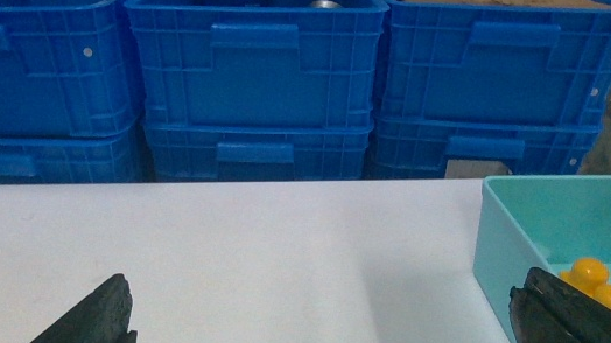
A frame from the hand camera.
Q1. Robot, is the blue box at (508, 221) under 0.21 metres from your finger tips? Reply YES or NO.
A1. NO

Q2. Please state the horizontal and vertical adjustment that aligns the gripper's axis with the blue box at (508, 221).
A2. right by 0.169 metres / down by 0.152 metres

